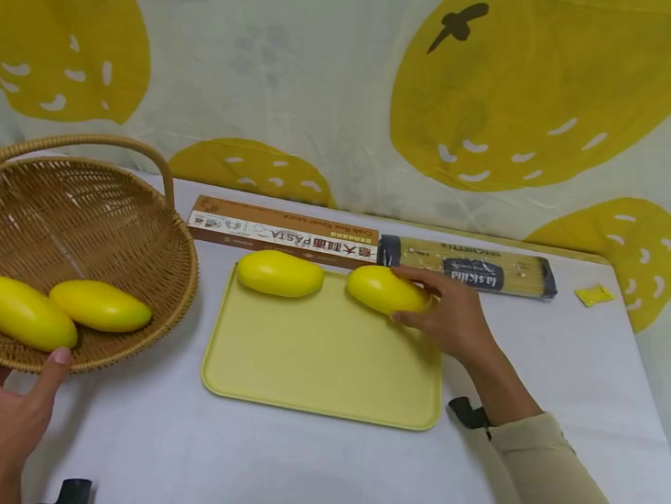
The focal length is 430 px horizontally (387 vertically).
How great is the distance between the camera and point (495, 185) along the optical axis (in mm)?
648

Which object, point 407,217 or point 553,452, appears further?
point 407,217

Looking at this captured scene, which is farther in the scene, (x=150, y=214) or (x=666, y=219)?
(x=666, y=219)

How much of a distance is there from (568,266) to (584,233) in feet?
0.209

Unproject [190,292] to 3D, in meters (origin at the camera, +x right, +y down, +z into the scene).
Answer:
(-0.160, 0.049, 0.462)

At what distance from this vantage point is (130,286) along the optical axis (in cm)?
55.2

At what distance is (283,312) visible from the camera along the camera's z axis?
1.862 feet

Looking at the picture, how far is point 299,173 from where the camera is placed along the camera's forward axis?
2.153ft

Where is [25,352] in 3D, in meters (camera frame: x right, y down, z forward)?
(-0.345, 0.123, 0.446)

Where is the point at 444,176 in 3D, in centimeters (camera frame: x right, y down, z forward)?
(15.5, -11.9, 64.1)

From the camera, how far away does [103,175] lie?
54.0 centimetres

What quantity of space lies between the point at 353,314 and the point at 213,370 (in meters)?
0.202

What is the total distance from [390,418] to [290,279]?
0.231m

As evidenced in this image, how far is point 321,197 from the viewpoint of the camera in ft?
2.293

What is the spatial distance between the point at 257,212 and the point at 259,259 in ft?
0.327

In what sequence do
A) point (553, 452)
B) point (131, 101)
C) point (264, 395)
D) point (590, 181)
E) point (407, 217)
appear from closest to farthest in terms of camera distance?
point (553, 452) → point (264, 395) → point (131, 101) → point (590, 181) → point (407, 217)

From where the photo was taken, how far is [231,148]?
0.625 m

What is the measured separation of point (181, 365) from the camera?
20.47 inches

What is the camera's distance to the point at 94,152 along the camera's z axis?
68.4 centimetres

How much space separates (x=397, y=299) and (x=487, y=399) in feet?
0.576

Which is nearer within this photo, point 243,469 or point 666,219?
point 243,469

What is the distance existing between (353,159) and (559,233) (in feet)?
1.254

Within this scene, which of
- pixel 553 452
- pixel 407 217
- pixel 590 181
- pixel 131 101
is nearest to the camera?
pixel 553 452
